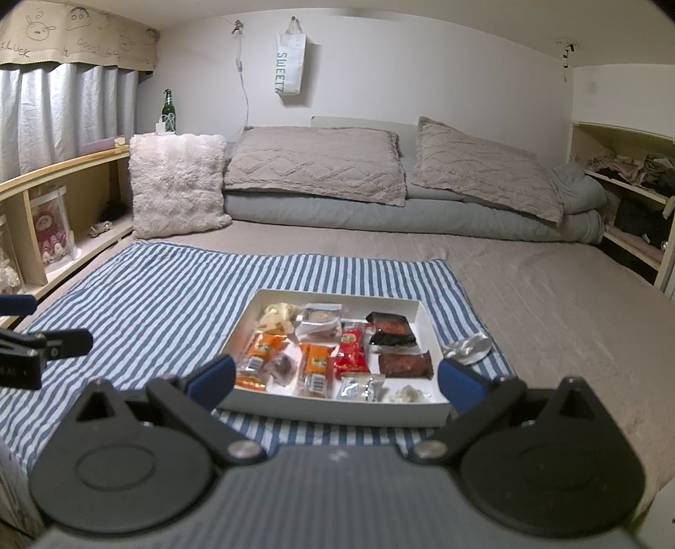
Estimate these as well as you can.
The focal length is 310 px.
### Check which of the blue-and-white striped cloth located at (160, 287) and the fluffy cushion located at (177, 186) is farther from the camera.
fluffy cushion

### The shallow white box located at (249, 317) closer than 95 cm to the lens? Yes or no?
Yes.

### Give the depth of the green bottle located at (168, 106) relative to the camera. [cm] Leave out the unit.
117.3

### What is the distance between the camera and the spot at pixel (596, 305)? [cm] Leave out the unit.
70.3

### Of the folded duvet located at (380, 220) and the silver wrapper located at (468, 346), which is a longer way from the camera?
folded duvet

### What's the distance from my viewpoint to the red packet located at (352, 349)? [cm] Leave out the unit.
47.6

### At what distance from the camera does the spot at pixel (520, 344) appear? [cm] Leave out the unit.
55.8

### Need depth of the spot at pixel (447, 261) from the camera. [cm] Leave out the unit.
91.8

